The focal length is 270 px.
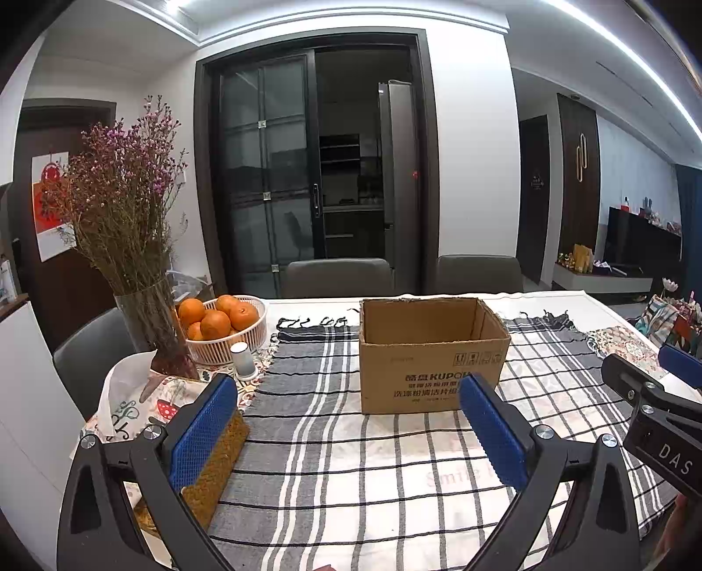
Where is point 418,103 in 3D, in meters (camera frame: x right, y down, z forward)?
(0.445, -1.222, 1.330)

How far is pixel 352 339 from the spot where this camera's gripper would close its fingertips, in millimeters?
521

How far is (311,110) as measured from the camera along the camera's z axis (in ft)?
4.481

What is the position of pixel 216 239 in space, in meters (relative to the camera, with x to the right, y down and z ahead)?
(-0.921, -0.418, 1.710)

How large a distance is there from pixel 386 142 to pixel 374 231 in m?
1.896

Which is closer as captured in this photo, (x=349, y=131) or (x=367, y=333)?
(x=367, y=333)

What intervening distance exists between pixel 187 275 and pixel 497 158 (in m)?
2.272

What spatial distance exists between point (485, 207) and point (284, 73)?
5.209 ft

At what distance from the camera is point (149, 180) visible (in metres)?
0.325

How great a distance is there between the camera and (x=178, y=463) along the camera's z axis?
0.061 metres

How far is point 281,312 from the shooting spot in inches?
31.43

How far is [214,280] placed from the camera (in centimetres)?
177.1

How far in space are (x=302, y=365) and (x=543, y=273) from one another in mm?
3195

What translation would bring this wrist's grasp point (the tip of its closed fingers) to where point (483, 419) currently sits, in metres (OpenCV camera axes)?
(0.053, 0.012, -0.043)

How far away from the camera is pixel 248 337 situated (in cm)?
57.8

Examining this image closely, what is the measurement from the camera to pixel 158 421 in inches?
9.47

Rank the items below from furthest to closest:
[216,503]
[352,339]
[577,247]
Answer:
[577,247]
[352,339]
[216,503]

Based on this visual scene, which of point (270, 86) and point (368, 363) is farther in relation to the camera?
point (270, 86)

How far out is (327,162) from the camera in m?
3.343

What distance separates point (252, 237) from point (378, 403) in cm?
163.0

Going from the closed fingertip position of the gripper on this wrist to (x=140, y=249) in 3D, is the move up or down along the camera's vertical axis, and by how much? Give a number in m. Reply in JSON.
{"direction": "up", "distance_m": 0.115}

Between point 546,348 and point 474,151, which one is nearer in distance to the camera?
point 546,348

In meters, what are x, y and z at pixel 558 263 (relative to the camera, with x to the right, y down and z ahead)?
(2.280, -0.383, 2.254)

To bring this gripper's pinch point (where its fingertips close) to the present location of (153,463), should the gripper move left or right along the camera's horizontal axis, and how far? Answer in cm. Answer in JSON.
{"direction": "left", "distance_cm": 5.7}

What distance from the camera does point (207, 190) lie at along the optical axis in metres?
1.540

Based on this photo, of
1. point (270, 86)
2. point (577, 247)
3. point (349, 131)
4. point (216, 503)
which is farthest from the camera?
point (349, 131)

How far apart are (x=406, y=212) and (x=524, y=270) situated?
2.359 m
